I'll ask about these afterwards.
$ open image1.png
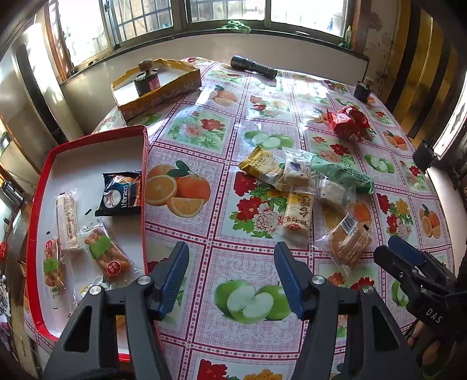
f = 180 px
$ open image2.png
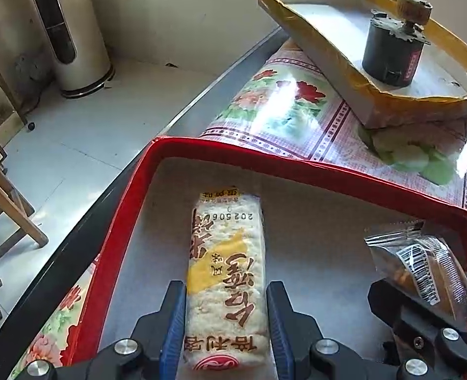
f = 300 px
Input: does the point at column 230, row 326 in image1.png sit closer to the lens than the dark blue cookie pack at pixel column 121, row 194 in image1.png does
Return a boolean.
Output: True
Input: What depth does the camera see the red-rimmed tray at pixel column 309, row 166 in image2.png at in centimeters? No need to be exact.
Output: 14 centimeters.
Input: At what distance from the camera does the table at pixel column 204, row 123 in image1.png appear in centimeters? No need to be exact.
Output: 30 centimeters.
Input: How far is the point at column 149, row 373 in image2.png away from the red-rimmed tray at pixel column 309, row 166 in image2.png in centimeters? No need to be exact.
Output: 11 centimeters.
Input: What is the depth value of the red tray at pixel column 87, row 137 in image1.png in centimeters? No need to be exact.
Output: 21 centimeters.
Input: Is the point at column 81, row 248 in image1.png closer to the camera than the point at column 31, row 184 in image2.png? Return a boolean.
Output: True
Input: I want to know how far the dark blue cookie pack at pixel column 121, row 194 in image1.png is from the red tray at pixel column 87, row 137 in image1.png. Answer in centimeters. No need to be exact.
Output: 14 centimeters.
